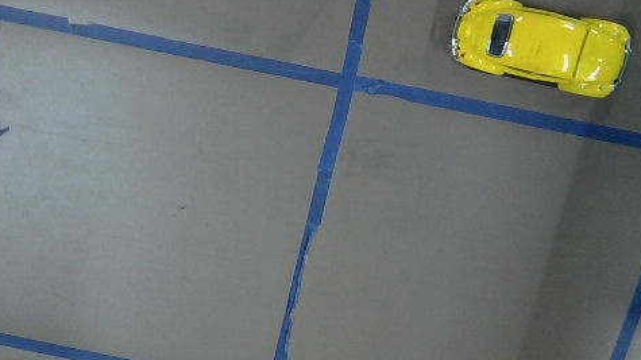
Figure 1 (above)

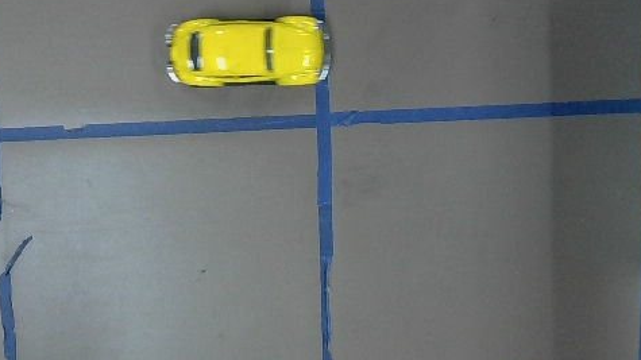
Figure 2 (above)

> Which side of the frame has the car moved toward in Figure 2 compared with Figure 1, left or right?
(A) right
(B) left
B
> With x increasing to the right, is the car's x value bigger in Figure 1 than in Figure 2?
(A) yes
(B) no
A
